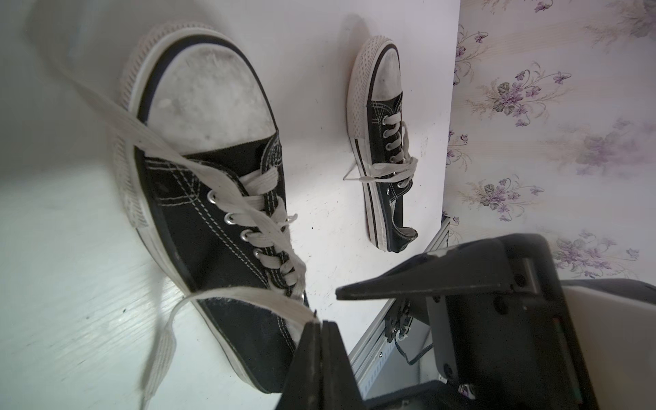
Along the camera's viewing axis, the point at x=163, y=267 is 13 centimeters out.
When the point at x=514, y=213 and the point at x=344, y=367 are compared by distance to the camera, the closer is the point at x=344, y=367.
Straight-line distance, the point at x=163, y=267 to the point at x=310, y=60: 18 centimeters.
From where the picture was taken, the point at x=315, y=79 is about 21 centimeters away.
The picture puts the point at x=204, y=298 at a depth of 14 centimeters.
